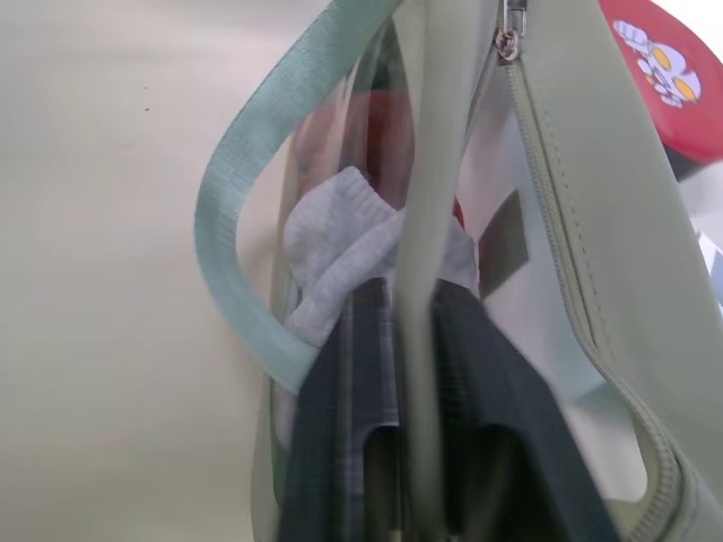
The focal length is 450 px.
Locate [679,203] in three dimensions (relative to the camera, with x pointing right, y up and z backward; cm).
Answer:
(7.1, 1.5, -9.6)

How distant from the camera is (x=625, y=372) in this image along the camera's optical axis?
8.8 cm

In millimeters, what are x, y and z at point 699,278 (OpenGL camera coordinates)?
(71, -1, -91)

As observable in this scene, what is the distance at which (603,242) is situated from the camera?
0.313ft

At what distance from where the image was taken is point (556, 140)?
0.327 ft

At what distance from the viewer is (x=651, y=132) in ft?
0.327

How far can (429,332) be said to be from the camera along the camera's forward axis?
0.073 metres

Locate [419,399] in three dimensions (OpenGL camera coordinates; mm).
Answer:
(10, -19, -67)

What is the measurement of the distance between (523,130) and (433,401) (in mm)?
67

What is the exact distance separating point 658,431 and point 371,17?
0.358 feet

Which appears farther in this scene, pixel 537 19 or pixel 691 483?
pixel 537 19

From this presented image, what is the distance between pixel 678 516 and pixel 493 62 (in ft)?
0.314

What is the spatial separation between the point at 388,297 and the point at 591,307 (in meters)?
0.045

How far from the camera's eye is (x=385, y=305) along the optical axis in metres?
0.076

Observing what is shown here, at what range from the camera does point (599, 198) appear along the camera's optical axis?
3.83 inches

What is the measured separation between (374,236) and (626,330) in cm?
5.8

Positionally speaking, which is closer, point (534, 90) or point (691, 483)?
point (691, 483)

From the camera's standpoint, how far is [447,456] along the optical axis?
2.48 inches

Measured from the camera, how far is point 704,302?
3.51 inches
